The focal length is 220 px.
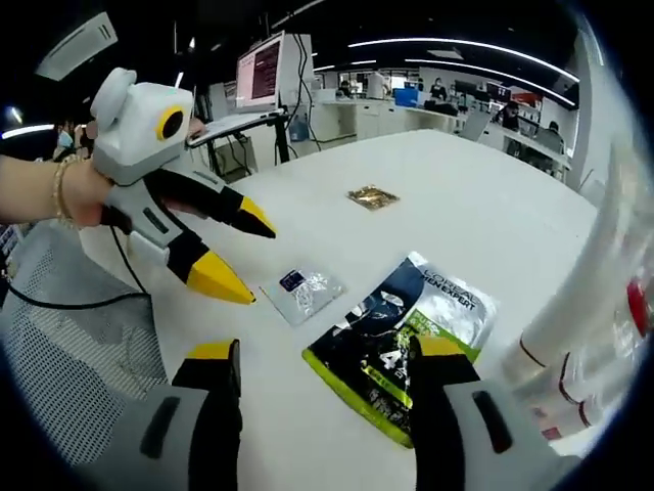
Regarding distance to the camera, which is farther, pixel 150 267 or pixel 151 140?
pixel 150 267

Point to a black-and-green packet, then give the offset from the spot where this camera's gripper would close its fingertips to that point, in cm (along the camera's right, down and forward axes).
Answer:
(403, 348), offset (5.1, 2.5, 2.1)

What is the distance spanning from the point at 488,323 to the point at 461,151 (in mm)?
651

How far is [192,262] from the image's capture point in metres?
0.109

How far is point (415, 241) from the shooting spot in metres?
0.249

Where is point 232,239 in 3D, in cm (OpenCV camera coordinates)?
(-13.0, -0.9, 28.8)

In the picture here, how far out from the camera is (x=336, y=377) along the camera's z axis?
5.49 inches

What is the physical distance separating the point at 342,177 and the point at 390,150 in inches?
9.78

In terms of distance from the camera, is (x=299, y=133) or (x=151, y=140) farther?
(x=299, y=133)

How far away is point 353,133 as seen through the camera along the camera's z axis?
3570 millimetres

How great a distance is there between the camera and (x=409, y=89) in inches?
79.72

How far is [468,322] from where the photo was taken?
0.154 meters

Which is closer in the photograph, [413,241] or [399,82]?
[413,241]

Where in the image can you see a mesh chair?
[71,337]

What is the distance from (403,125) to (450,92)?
3.762m

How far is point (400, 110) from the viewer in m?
2.046

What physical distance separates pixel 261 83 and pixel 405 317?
0.683 m

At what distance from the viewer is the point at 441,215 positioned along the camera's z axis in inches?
11.40

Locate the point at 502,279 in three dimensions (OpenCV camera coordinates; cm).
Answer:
(20.5, 3.9, 18.5)
